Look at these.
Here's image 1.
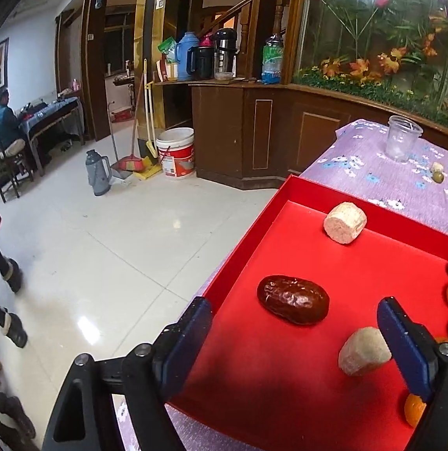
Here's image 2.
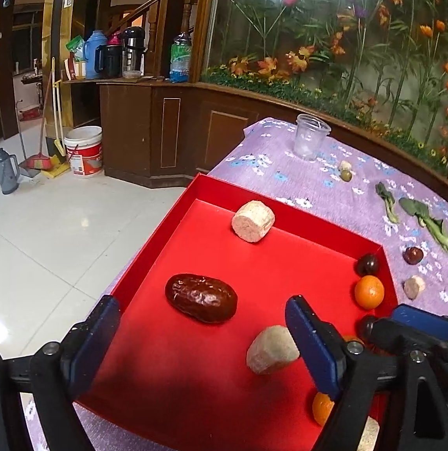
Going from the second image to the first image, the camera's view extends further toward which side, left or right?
Left
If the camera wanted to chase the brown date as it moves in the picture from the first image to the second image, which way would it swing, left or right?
Left
